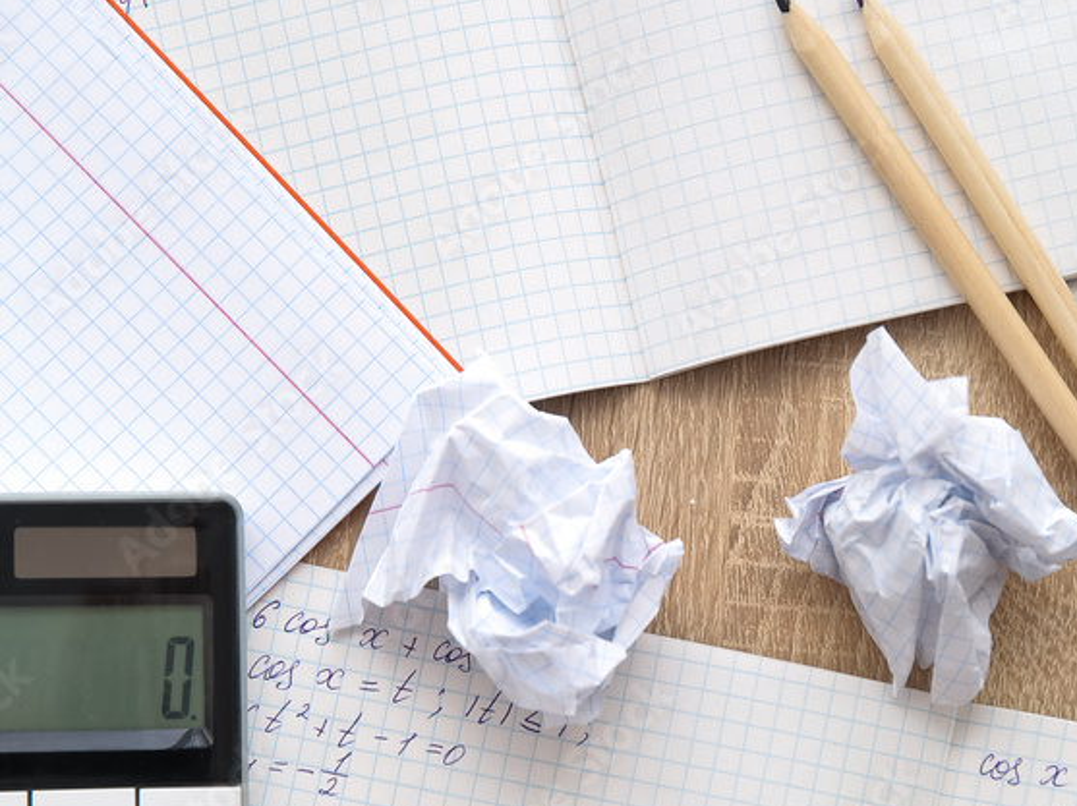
Q: Check whether the width of the second crumpled paper ball at (931,520) is under 1 in.
A: nope
Q: Guess the length of the second crumpled paper ball at (931,520). Use inches. Round it. Leave out the unit.
A: 3
Q: What depth does the camera see the wooden pencil at (1016,345) at? Use inches. Round it. Leave out the unit.
A: 14
